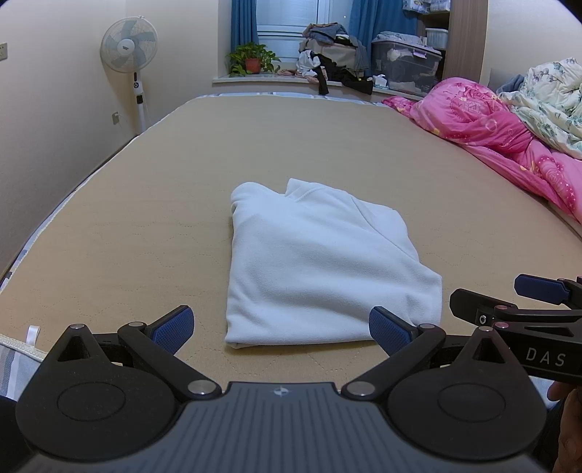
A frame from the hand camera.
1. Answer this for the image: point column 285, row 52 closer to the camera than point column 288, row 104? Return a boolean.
False
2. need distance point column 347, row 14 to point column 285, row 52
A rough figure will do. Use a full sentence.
distance from point column 347, row 14 to point column 285, row 52 is roughly 76 cm
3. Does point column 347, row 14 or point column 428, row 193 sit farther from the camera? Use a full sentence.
Between point column 347, row 14 and point column 428, row 193, the more distant from the lens is point column 347, row 14.
